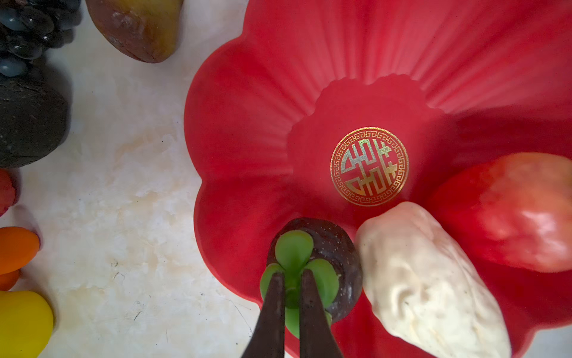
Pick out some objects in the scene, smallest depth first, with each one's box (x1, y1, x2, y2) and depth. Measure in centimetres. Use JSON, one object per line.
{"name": "white lumpy fruit", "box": [356, 202, 511, 358], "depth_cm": 10.2}
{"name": "red flower-shaped bowl", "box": [185, 0, 572, 358], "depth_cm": 13.6}
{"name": "brown yellow mango", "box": [86, 0, 183, 63], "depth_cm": 13.9}
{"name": "black round fruit", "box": [45, 7, 75, 30], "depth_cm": 17.3}

